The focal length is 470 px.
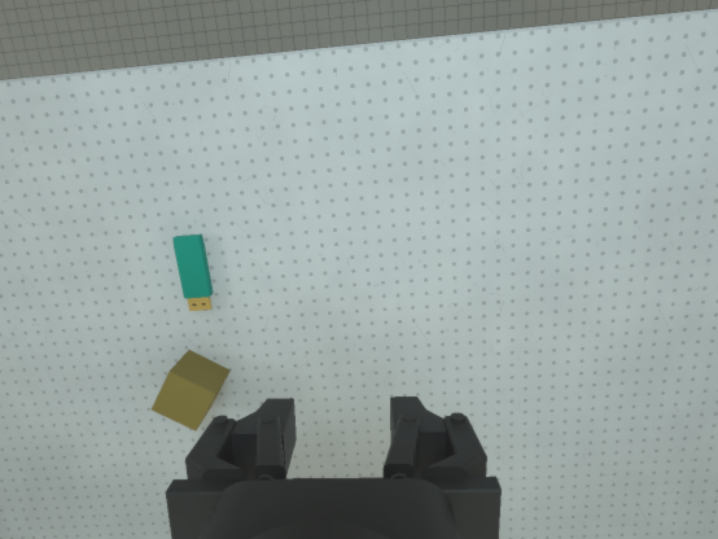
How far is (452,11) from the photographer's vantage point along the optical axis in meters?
0.83

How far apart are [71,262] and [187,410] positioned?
121mm

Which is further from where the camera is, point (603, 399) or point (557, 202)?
point (603, 399)

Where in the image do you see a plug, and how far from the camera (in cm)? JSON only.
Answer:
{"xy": [193, 271], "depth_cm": 29.3}

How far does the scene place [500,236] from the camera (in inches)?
11.26

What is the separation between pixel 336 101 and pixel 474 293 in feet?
0.47

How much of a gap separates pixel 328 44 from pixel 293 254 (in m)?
0.69

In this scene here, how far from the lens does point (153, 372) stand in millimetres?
322

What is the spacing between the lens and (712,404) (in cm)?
31.0

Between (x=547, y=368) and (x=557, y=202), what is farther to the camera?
(x=547, y=368)

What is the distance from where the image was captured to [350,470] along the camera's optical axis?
1.103ft

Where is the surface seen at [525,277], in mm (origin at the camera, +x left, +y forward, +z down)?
(-104, 292, 5)

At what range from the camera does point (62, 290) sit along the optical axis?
1.011 ft

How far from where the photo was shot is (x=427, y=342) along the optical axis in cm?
30.7

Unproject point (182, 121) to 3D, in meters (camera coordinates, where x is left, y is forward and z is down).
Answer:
(0.103, 0.276, -0.086)

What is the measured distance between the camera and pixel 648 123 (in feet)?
0.87

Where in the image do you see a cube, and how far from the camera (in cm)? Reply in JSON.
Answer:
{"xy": [191, 390], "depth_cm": 28.9}

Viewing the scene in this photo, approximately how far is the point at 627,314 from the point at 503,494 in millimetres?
155
